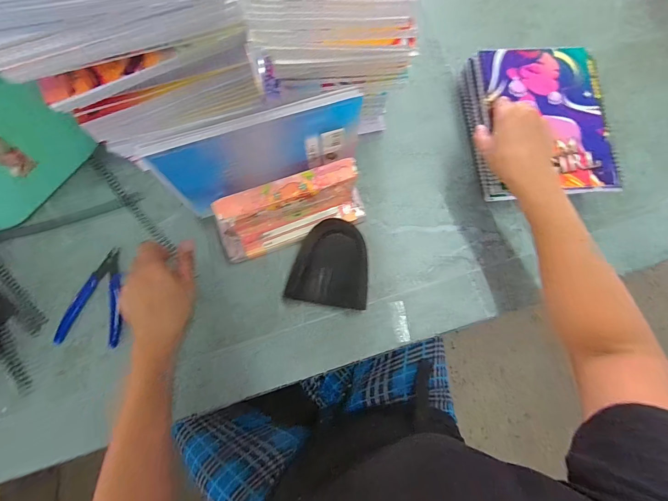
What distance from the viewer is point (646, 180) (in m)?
0.500

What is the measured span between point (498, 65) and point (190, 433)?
0.731 meters

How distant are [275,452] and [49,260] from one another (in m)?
0.422

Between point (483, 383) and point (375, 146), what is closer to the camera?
point (375, 146)

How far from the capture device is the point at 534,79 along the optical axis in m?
0.449

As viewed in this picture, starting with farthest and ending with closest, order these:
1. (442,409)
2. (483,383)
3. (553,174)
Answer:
1. (483,383)
2. (442,409)
3. (553,174)

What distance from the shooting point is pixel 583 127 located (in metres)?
0.437

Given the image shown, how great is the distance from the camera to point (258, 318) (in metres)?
0.442

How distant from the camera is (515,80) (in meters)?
0.450

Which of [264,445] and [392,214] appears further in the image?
[264,445]

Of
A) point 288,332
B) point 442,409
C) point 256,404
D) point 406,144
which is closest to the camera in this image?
point 288,332

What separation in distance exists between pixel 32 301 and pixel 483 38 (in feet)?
2.460

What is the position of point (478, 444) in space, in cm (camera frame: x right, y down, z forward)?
(51.3, 69.1, 122.5)

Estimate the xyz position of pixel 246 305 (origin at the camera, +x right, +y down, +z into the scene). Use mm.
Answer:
(-113, 71, 446)

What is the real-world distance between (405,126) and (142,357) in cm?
44.7

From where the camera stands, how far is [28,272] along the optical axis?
17.46 inches

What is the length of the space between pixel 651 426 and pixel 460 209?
29.8 cm

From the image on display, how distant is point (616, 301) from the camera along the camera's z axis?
1.094 feet

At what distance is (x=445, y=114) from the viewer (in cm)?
50.6

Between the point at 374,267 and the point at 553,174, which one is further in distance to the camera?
the point at 374,267

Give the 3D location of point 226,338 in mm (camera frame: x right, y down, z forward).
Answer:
(-135, 111, 434)

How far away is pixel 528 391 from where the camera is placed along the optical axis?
1.291m

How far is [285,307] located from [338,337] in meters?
0.078
